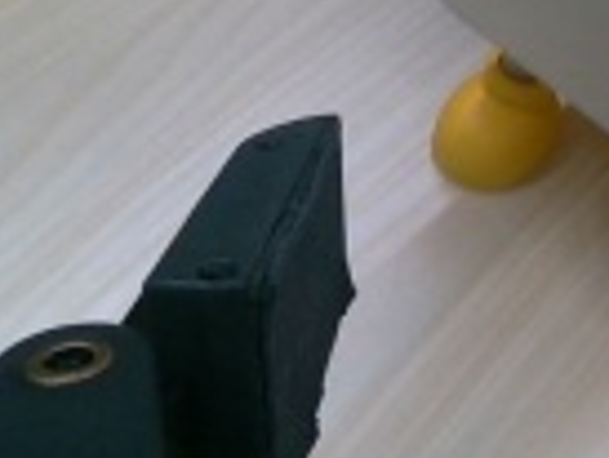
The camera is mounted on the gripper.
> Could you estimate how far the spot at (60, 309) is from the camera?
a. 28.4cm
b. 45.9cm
a
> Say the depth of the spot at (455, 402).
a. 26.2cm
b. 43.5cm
a
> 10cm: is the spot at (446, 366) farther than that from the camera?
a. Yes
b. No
a
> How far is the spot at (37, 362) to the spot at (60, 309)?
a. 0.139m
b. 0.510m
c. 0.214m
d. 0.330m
c
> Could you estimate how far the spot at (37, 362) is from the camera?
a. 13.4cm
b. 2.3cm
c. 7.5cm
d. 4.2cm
c
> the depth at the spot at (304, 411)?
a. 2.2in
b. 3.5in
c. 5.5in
b
